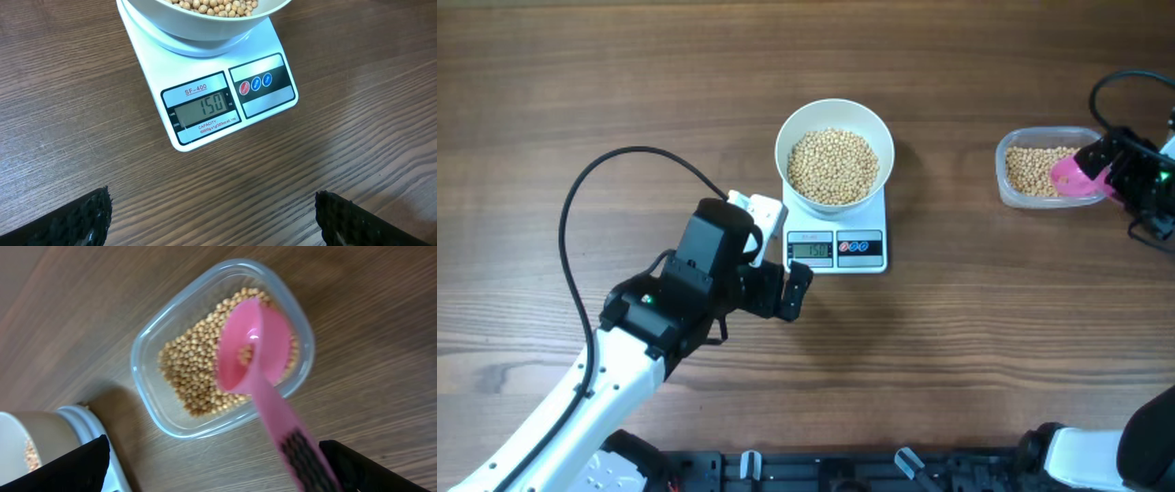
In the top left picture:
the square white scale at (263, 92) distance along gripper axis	0.158 metres
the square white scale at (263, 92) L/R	Right
